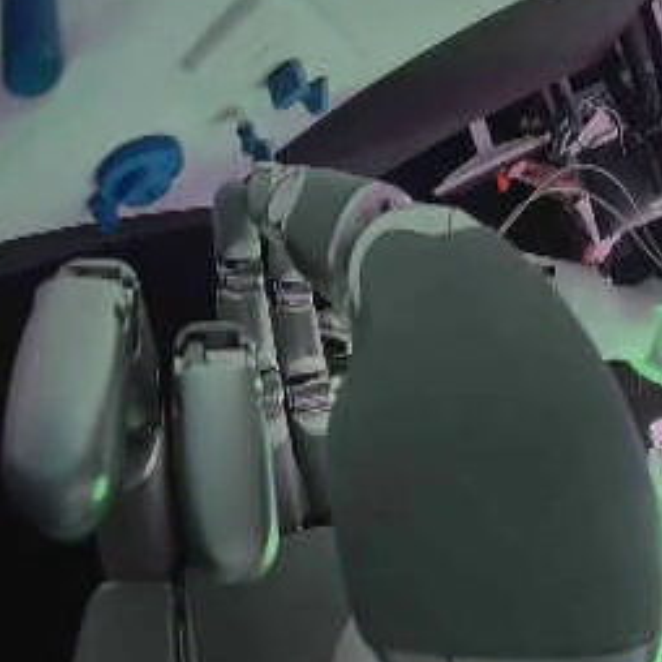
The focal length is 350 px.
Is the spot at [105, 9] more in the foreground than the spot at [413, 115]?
Yep
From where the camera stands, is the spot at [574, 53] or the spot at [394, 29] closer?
The spot at [394, 29]
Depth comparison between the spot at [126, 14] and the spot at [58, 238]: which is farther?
The spot at [58, 238]
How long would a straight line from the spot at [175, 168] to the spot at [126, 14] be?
Approx. 0.125 m
